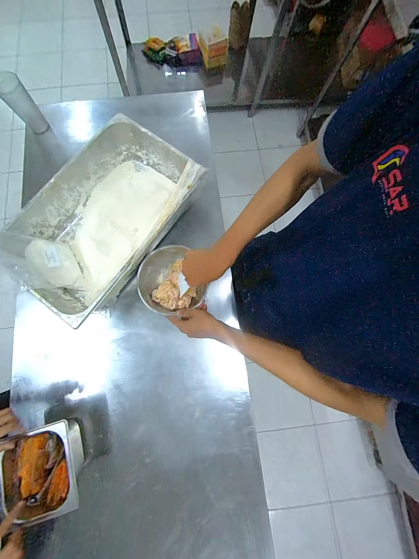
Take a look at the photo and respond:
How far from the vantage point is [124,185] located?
690mm

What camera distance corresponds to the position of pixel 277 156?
1.82 m

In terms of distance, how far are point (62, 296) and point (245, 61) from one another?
2504 millimetres

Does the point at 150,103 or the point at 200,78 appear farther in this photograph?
the point at 200,78

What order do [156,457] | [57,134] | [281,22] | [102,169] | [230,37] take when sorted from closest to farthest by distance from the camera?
[156,457] < [102,169] < [57,134] < [281,22] < [230,37]

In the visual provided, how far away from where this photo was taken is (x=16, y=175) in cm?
161.8

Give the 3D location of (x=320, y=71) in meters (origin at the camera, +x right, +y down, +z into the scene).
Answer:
(0.807, -1.552, 1.559)

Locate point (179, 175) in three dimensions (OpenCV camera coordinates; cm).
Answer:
(-10.2, -33.7, 65.8)

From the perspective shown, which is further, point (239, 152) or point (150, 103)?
point (239, 152)

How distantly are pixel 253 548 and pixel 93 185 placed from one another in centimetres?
109.8

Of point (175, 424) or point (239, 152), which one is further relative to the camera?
point (239, 152)

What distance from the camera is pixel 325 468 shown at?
1.68 meters

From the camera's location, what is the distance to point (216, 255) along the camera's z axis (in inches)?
17.51

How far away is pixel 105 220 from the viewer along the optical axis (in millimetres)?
664

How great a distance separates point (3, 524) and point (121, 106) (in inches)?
46.90

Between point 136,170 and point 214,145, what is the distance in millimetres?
1279

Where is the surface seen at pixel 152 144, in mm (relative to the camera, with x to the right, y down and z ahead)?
(-175, -408, 606)

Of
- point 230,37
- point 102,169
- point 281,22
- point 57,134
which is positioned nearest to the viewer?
point 102,169

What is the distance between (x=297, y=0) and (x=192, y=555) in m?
2.58

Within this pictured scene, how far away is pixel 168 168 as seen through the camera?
664mm

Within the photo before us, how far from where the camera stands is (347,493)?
162.5 cm

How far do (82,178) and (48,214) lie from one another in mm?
147

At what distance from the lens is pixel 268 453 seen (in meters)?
1.60
